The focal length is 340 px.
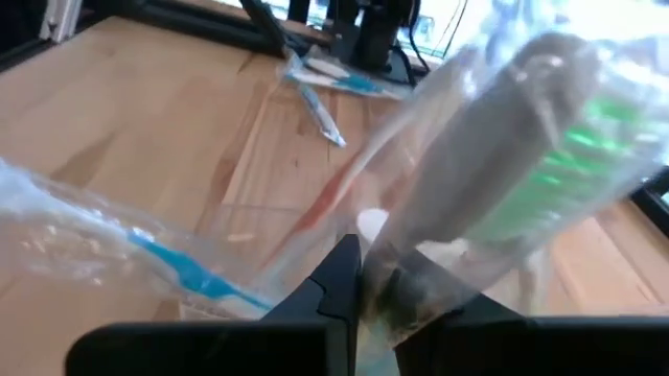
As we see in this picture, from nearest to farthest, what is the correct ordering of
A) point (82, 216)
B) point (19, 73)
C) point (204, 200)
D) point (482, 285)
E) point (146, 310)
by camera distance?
point (482, 285) → point (146, 310) → point (82, 216) → point (204, 200) → point (19, 73)

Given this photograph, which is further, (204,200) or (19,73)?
(19,73)

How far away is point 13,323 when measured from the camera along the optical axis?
16.7 centimetres

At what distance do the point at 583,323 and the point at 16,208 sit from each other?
0.935ft

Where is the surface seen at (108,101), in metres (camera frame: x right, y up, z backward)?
(-0.218, 0.080, -0.312)

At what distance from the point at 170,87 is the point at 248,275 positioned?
245 mm

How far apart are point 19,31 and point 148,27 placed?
132 millimetres

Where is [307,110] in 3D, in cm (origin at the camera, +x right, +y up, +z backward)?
(-3.9, 9.1, -39.4)

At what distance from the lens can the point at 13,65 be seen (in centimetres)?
31.4

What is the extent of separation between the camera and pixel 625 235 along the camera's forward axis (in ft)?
1.23

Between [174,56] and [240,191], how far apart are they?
24.0cm

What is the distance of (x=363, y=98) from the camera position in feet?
1.49

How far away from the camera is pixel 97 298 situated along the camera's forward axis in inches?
7.31

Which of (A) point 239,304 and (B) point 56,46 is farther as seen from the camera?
(B) point 56,46

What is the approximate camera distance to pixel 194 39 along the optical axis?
0.45 metres

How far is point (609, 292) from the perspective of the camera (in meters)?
0.30

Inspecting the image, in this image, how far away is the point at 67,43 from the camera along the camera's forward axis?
36.5 centimetres
